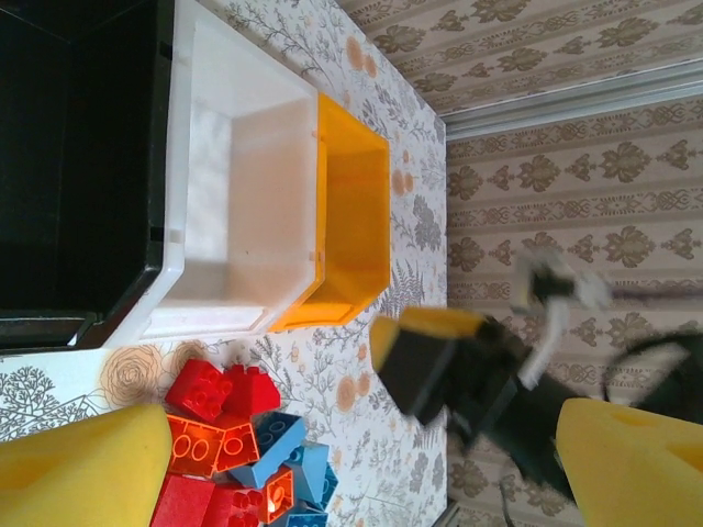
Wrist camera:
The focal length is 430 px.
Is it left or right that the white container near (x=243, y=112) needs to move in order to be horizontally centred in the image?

right

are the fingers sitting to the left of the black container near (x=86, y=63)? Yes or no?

no

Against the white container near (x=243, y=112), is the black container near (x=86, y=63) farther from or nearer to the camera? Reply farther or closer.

closer

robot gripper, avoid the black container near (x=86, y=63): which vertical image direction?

down

